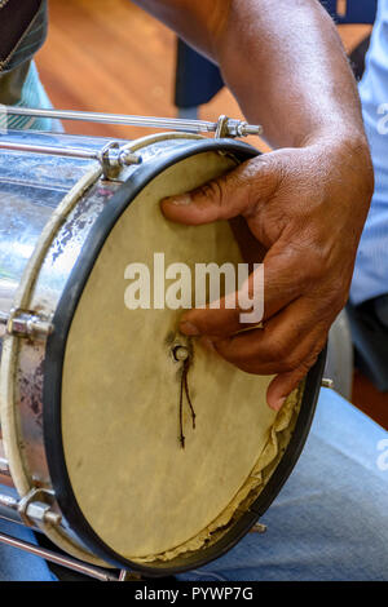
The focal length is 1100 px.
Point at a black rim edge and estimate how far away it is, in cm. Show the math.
Position in the image: (58, 364)
Edges: (132, 178), (163, 574)
Size in the image = sqrt((163 - 132)**2 + (574 - 178)**2) = 397 px
Actual size ~ 21.5 cm
Depth = focal length * actual size / size in the image = 1100 * 21.5 / 397 = 59.6 cm
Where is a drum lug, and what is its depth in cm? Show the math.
Position in the image: (115, 159)
Edges: (101, 164), (136, 154)
Size in the image = sqrt((136 - 101)**2 + (164 - 154)**2) = 36 px
Actual size ~ 2.0 cm
Depth = focal length * actual size / size in the image = 1100 * 2.0 / 36 = 61.1 cm
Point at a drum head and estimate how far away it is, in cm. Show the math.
Position in the image: (146, 395)
Edges: (158, 174), (158, 558)
Size in the image = 558 - 174 = 384 px
Actual size ~ 23.4 cm
Depth = focal length * actual size / size in the image = 1100 * 23.4 / 384 = 67.0 cm
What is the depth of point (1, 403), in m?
0.591
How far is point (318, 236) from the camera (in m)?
0.721
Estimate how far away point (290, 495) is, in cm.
86.3
